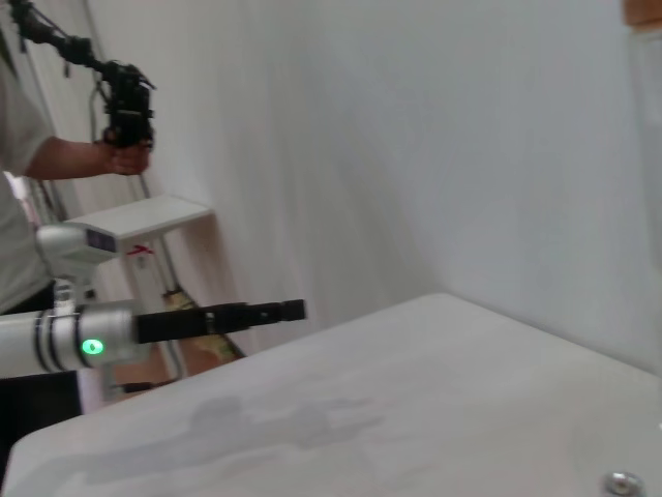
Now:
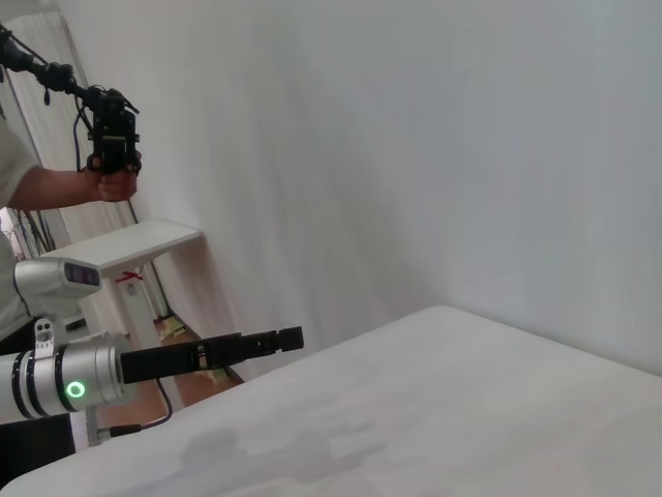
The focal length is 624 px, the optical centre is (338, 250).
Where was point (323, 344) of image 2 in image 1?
[325, 323]
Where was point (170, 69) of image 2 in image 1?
[189, 47]
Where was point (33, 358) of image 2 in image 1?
[53, 316]
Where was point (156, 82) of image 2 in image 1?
[175, 59]
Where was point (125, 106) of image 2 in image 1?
[141, 81]
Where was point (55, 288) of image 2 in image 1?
[76, 251]
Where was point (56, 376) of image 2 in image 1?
[74, 333]
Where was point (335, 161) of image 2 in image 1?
[347, 146]
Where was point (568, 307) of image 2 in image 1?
[563, 297]
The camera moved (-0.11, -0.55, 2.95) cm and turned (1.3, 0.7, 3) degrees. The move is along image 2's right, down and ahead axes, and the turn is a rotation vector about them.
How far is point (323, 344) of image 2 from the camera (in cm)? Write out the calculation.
Same point in image 1: (325, 323)
Lens distortion: small
Without the rotation = (325, 323) rotated by (-1.3, -0.7, -3) degrees = (322, 338)
Disparity in y = 338 - 344 = -6 px, too small to triangulate
Depth by eye ≈ 141.2 cm
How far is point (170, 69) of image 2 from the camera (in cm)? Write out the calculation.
Same point in image 1: (189, 47)
Lens distortion: small
Without the rotation = (189, 47) rotated by (-1.3, -0.7, -3) degrees = (172, 70)
Disparity in x = 172 - 170 = 2 px, too small to triangulate
Depth by eye ≈ 171.8 cm
